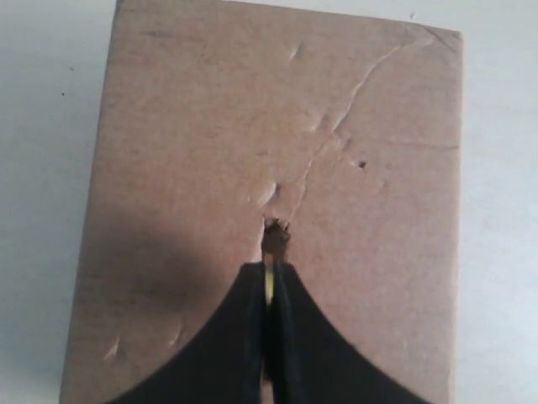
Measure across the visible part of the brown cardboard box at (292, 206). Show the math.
True size: about 13.1 cm
Opposite edges: (89, 200), (457, 211)
Size in the image = sqrt((457 - 89)^2 + (211 - 200)^2) = 368 px
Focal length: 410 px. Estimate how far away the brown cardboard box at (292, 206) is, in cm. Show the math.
Depth = focal length * true size / size in the image = 410 * 13.1 / 368 = 14.6 cm
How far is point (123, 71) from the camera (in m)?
0.15
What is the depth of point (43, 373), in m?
0.23
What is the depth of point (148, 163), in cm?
14.5
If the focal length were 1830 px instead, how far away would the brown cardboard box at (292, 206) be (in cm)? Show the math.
Depth = focal length * true size / size in the image = 1830 * 13.1 / 368 = 65.1 cm
